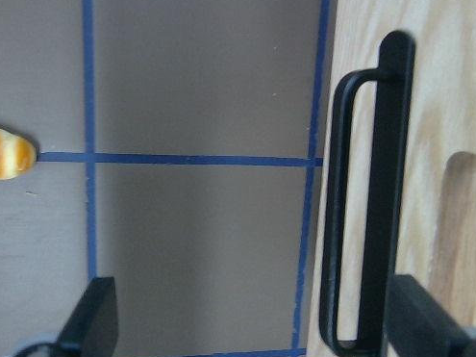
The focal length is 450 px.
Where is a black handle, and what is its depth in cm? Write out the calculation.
Pixel: (397, 48)
Opposite edges: (326, 204), (399, 211)
Size in the image = √((399 − 326)² + (211 − 204)²) = 73 px
Physical size ≈ 4.6 cm
Distance = focal length × physical size / size in the image = 450 × 4.6 / 73 = 28.4 cm
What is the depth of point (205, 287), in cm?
51.6
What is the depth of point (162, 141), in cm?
47.0
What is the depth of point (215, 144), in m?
0.48
